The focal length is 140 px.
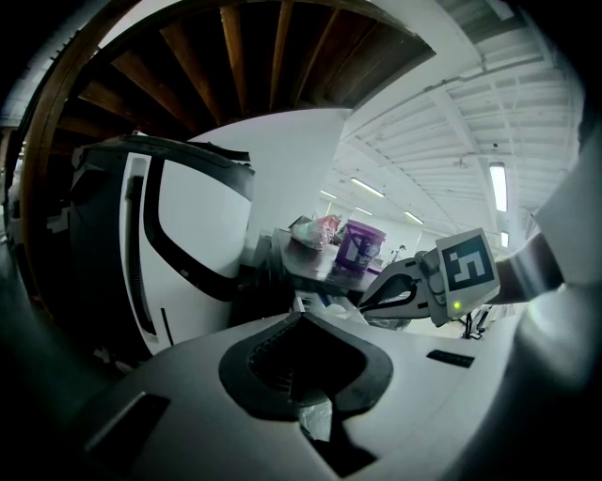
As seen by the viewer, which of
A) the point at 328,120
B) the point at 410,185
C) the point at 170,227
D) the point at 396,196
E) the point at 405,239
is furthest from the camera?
the point at 405,239

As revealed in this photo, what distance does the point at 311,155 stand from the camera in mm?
1528

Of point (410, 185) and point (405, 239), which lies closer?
point (410, 185)

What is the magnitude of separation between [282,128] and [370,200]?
4.09 metres

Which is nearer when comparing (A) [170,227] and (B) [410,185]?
(A) [170,227]

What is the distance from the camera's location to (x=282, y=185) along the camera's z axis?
61.51 inches

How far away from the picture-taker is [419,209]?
12.098ft

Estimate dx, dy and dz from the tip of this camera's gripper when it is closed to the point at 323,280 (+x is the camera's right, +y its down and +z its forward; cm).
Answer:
(4.7, 3.5, 20.8)

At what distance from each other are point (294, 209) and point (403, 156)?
2266 millimetres

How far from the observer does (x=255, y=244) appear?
5.606 feet

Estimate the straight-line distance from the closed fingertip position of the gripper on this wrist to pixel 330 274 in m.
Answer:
0.28

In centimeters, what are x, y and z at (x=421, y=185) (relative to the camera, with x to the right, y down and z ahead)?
(283.1, -131.3, 255.5)

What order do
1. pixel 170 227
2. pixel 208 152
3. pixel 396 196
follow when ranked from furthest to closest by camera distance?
pixel 396 196 → pixel 208 152 → pixel 170 227

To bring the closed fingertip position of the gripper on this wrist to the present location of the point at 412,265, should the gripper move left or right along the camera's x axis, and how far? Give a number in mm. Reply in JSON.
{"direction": "right", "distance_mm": 162}

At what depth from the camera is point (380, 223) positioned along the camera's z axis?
5.06 metres

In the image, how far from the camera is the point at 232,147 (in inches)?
50.24

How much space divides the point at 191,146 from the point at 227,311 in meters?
0.57

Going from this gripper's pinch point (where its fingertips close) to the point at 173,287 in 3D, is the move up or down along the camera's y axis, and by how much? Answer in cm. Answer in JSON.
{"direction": "down", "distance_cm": 7.7}

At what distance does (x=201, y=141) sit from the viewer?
1.16 meters

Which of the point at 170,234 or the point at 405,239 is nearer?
the point at 170,234

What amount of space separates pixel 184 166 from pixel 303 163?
4.934 ft

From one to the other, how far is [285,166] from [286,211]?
0.53 m

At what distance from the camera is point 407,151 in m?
1.81

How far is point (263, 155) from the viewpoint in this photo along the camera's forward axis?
139.4cm

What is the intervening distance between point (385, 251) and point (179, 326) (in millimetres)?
6030

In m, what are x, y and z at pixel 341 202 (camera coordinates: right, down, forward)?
(1.538, -1.439, 4.919)

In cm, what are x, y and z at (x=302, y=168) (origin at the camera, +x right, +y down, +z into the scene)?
(3.6, -86.4, 155.5)
